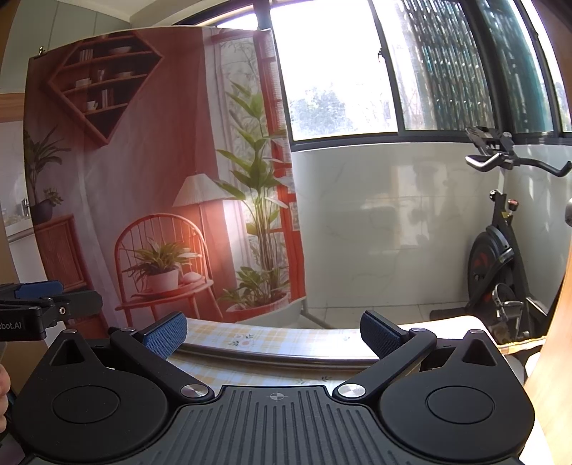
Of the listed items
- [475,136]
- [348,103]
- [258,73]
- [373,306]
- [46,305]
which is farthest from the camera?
[373,306]

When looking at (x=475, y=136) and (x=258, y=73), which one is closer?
(x=475, y=136)

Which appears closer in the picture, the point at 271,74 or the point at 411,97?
the point at 271,74

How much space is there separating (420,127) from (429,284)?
0.962 meters

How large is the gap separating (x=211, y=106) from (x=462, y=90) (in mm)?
1563

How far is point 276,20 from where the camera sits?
4.288ft

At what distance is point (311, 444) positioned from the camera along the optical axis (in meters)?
0.041

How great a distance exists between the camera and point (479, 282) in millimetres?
1049

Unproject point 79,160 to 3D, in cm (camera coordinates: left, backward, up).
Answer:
(77.4, -81.7, 35.5)

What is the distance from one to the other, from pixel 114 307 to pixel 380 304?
148.7cm

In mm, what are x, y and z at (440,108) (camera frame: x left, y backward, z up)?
(-1051, -1266, 889)

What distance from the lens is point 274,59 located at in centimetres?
112.9

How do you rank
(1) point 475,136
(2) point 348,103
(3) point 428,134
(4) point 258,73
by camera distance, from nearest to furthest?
1. (1) point 475,136
2. (4) point 258,73
3. (3) point 428,134
4. (2) point 348,103

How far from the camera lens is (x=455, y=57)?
110.1 centimetres

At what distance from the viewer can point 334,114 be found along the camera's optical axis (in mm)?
1447

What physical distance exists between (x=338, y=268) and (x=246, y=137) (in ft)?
3.006

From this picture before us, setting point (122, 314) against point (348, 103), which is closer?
point (122, 314)

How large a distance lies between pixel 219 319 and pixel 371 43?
1.826 m

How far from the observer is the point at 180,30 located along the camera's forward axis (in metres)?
0.868

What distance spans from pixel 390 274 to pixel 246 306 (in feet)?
2.866

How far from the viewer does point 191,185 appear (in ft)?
3.508

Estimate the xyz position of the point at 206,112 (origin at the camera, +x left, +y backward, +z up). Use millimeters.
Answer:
(294, -1035, 598)

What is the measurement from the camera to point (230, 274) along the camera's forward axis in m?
1.239
